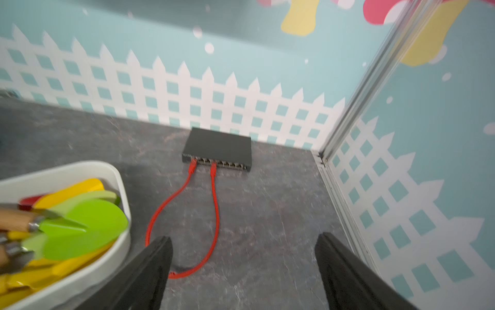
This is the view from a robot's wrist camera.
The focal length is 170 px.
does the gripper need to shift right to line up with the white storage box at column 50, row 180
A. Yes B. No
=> B. No
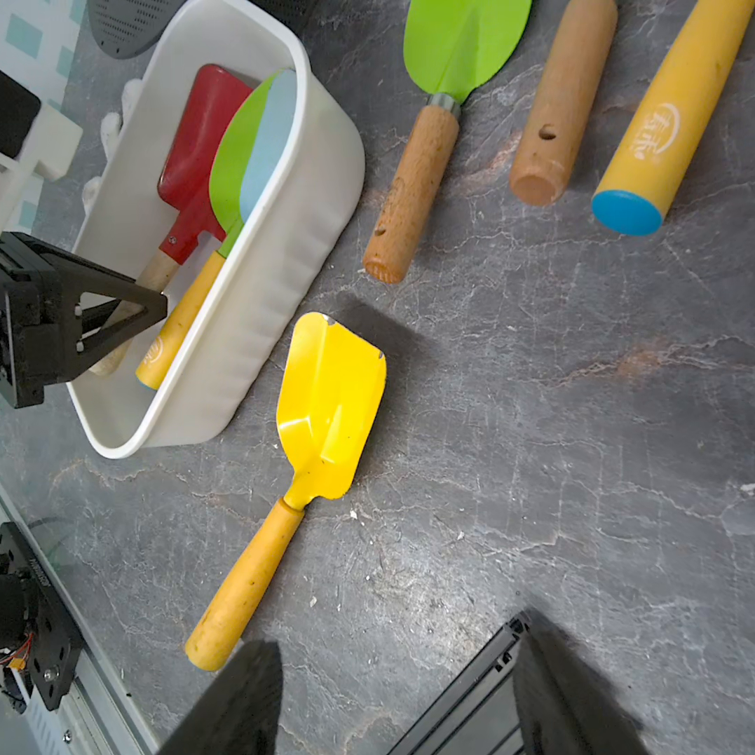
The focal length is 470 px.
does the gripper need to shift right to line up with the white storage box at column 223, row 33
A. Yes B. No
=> B. No
